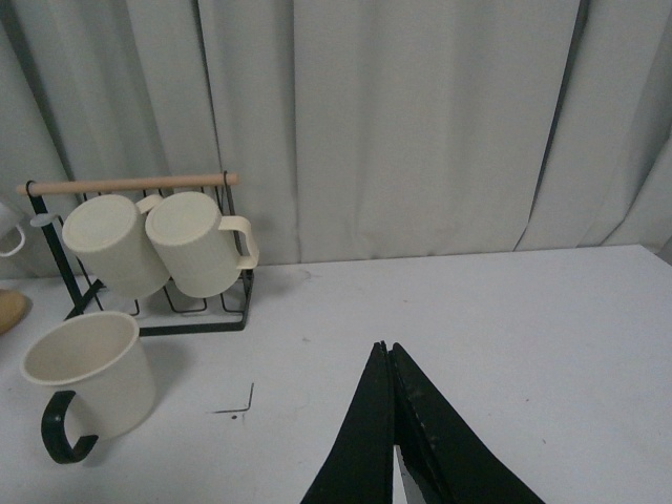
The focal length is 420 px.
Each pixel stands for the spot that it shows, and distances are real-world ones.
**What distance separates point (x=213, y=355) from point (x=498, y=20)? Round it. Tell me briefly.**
Roughly 0.49 metres in a straight line.

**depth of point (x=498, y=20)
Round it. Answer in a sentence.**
It's 0.45 metres away.

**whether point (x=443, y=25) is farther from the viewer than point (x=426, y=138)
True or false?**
False.

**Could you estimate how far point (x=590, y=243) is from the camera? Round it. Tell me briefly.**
Looks like 0.66 metres.

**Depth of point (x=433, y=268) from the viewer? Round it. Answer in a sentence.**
Point (x=433, y=268) sits about 0.62 metres away.

